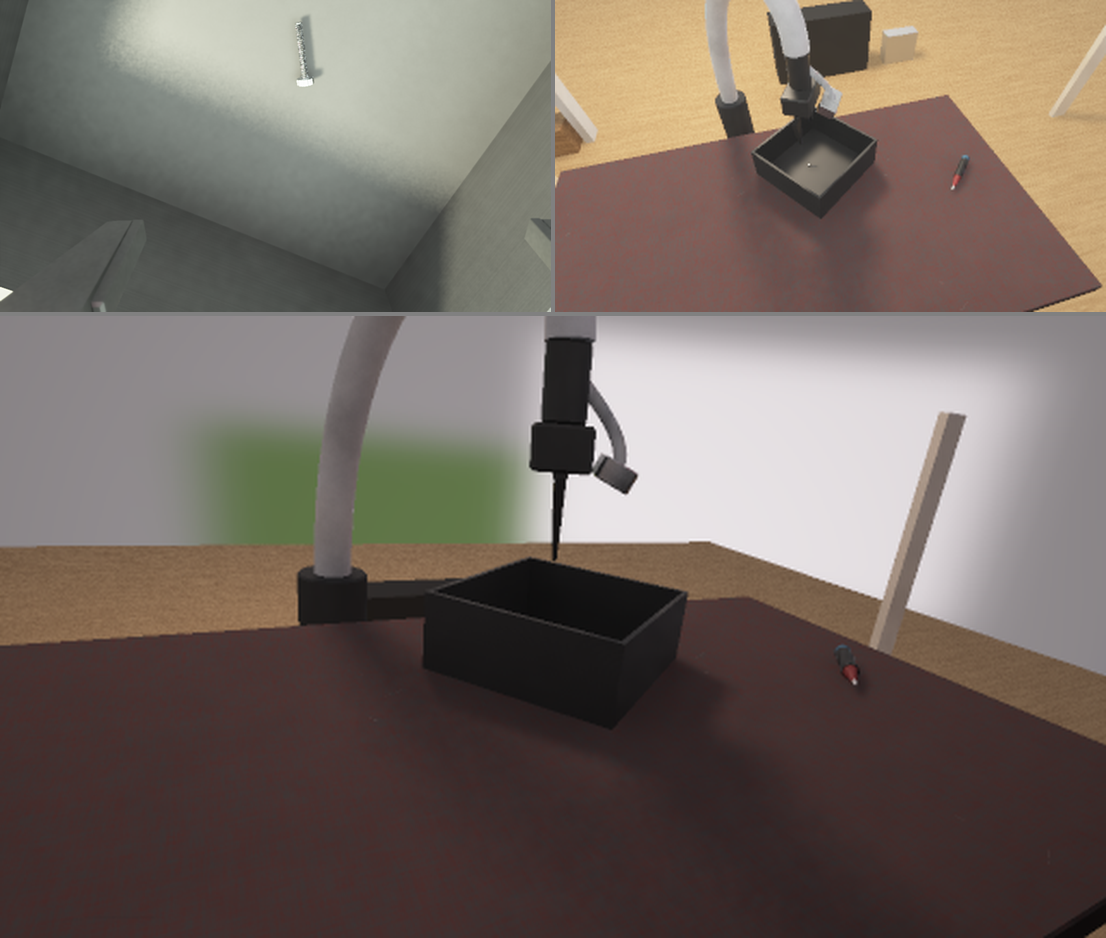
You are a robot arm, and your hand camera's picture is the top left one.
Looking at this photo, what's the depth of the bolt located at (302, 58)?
It's roughly 18.3 centimetres from the lens.
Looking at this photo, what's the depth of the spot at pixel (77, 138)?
It's roughly 20.0 centimetres from the lens.
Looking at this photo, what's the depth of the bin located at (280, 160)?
It's roughly 20.6 centimetres from the lens.
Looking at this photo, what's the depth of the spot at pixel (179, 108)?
It's roughly 19.5 centimetres from the lens.
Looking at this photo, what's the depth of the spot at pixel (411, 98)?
It's roughly 19.6 centimetres from the lens.
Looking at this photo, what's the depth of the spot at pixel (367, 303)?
It's roughly 21.9 centimetres from the lens.
